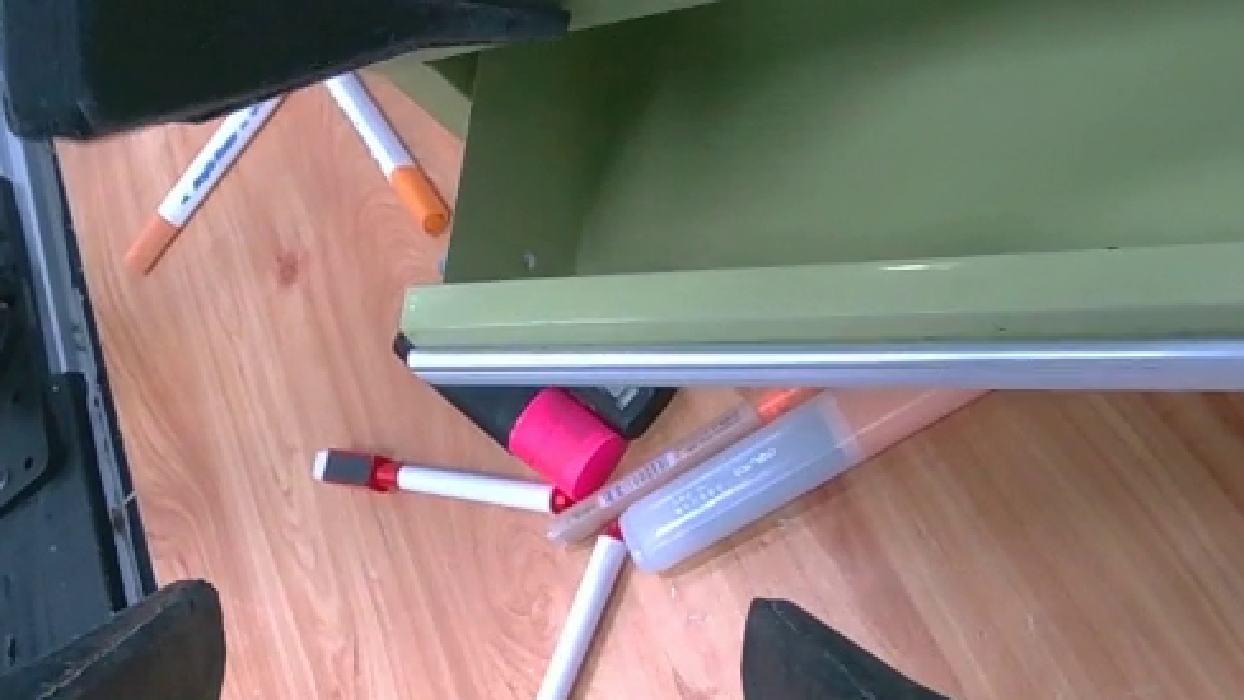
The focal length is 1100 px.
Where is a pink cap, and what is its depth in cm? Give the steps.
Pixel: (566, 444)
Edges: (523, 409), (607, 476)
Size in the image = √((607 - 523)² + (476 - 409)²) = 107 px
True size ≈ 3.6 cm
Depth = focal length × true size / size in the image = 1100 × 3.6 / 107 = 37.0 cm
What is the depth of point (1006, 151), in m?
0.230
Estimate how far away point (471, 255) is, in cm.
25.1
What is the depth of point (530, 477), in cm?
38.2
